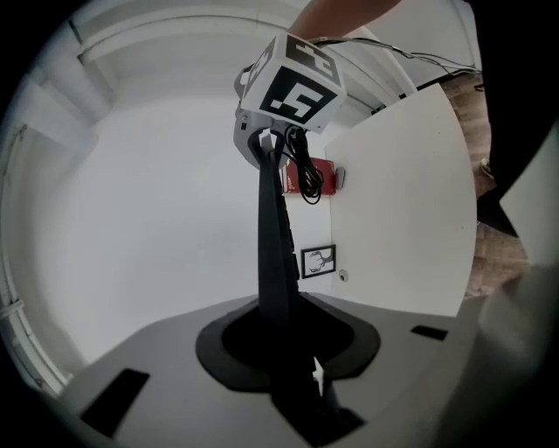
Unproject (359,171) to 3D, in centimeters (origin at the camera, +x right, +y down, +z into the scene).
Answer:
(33.4, -22.6, 48.9)

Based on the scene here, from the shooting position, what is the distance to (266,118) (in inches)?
6.03

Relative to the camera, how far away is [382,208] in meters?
0.426

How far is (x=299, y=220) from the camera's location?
0.619 metres

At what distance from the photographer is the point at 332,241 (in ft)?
2.334

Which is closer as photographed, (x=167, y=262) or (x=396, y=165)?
(x=396, y=165)

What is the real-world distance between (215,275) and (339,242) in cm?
62.9

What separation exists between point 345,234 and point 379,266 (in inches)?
8.97

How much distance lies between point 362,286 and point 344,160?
61.5cm

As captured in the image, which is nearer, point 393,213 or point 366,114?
point 393,213

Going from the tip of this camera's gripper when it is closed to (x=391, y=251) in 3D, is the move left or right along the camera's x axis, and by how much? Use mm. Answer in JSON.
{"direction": "right", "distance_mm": 411}

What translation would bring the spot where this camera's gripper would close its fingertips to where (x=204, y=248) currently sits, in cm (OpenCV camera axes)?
(-30.8, 4.1, 36.6)

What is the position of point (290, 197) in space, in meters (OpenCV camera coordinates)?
(0.045, -0.128, 0.595)

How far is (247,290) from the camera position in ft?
1.791

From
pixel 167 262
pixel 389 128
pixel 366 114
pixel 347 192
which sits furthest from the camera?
pixel 366 114

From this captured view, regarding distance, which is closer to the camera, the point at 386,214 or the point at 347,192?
the point at 386,214

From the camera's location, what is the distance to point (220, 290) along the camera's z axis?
504 mm

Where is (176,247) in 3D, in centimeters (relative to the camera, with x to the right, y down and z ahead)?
(-40.5, 8.6, 43.4)

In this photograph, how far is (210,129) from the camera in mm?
447

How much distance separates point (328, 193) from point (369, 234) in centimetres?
28.2

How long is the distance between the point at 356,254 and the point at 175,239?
79.1 centimetres

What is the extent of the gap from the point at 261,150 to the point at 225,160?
0.368 m

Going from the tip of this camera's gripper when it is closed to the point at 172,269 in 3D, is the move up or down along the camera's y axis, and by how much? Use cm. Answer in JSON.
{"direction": "down", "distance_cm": 12.7}

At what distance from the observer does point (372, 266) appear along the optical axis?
1.630 feet

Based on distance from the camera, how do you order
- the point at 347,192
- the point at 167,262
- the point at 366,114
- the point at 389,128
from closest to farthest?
the point at 389,128
the point at 167,262
the point at 347,192
the point at 366,114

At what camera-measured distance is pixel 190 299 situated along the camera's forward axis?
1.500 feet

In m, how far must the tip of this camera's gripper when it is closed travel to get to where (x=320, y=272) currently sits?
0.628
